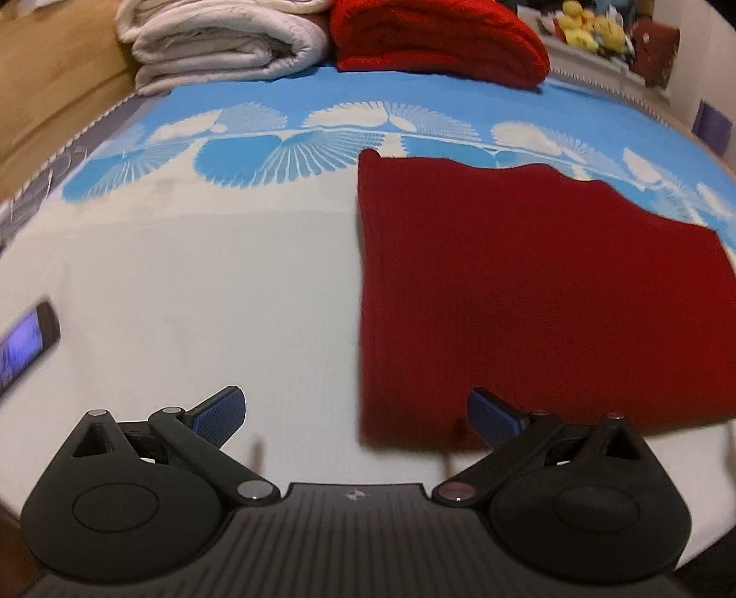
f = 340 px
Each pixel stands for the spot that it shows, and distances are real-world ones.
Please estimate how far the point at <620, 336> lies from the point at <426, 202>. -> roughly 7.6 in
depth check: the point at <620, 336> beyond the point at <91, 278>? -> No.
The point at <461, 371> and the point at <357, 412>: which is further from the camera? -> That would be the point at <357, 412>.
